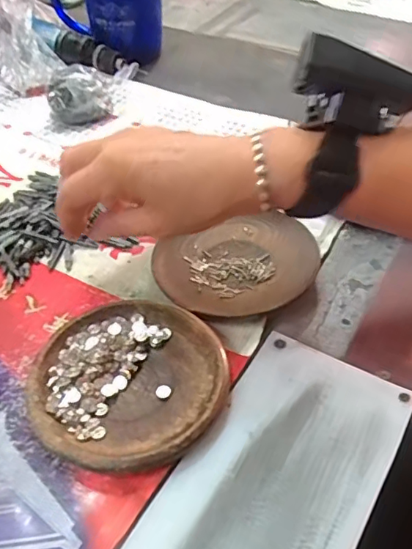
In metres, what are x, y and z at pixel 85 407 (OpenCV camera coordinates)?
(-0.067, 0.075, 0.303)

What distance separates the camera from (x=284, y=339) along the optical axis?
0.339 metres

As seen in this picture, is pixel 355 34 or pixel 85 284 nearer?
pixel 85 284

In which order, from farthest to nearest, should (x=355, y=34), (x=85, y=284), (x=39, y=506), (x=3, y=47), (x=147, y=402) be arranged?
(x=355, y=34) → (x=3, y=47) → (x=85, y=284) → (x=147, y=402) → (x=39, y=506)

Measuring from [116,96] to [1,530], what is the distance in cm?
46.8

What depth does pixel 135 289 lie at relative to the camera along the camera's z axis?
38.1 cm

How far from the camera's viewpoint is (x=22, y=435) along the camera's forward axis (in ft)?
1.003

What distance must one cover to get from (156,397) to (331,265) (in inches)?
6.53

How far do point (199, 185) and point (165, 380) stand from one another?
11.7cm

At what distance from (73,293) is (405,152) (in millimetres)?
238

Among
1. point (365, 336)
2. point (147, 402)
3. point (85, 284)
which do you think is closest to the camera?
point (147, 402)

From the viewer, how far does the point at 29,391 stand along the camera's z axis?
307 mm

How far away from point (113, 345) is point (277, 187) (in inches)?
5.40

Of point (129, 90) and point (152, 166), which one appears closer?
point (152, 166)

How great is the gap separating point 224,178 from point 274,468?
158mm

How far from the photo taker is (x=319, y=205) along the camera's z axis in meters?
0.312

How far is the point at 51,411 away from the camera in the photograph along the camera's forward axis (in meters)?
0.301

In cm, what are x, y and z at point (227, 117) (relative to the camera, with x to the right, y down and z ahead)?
(2.2, -16.2, 55.3)

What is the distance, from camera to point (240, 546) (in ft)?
0.816

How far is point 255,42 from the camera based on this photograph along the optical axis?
2.314 ft

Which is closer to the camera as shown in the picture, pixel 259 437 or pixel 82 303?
pixel 259 437

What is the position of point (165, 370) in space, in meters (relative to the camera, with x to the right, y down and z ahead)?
(-0.025, 0.058, 0.326)

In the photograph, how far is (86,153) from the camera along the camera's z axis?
0.330 meters
